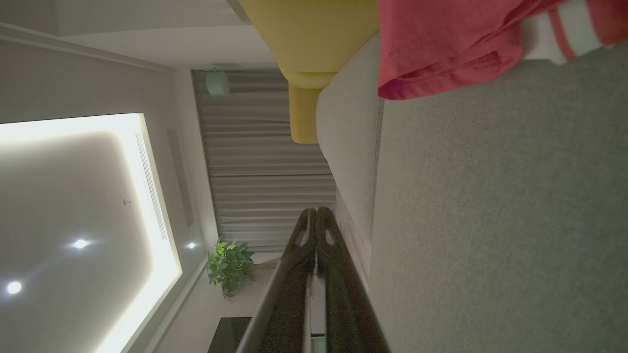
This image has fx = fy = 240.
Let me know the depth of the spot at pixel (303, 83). 190.0 centimeters
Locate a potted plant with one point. (228, 267)
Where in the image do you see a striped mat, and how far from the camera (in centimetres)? Striped mat not visible
